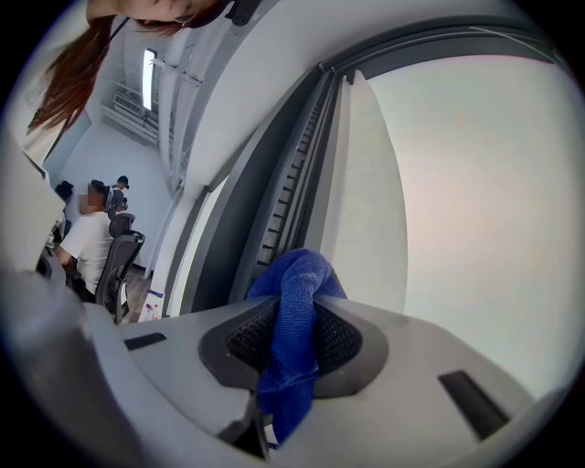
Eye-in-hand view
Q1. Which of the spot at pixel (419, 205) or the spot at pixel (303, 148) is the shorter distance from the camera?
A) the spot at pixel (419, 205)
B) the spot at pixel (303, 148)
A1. A)

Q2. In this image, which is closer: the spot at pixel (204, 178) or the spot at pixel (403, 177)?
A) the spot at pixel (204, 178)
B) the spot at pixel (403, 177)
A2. B)

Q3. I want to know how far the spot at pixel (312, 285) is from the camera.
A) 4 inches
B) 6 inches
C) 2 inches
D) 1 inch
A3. A)

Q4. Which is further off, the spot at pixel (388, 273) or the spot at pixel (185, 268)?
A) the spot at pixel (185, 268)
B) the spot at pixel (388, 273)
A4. A)

